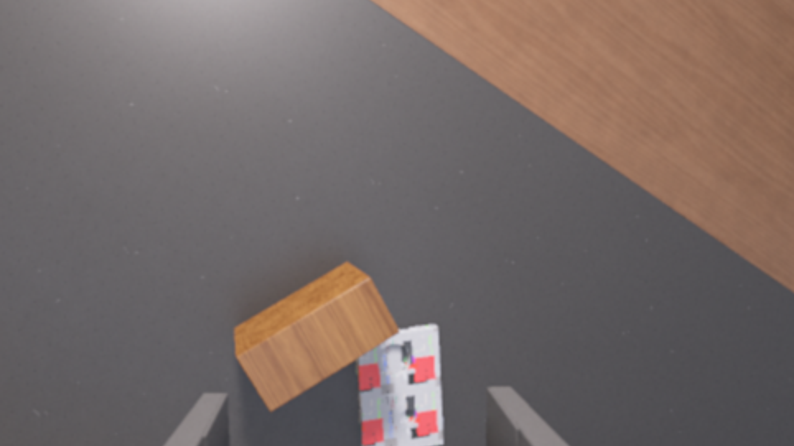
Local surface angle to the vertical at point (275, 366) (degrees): 90
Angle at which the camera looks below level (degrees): 72
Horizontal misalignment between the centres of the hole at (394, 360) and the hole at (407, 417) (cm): 5.7
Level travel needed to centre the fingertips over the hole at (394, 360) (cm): 14.9
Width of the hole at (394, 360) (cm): 3.1
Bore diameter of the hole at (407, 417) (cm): 1.5
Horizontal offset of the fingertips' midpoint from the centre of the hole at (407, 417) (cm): 19.8
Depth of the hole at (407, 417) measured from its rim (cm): 0.4
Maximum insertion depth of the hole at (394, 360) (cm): 0.6
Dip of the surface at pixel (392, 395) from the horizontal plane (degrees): 0
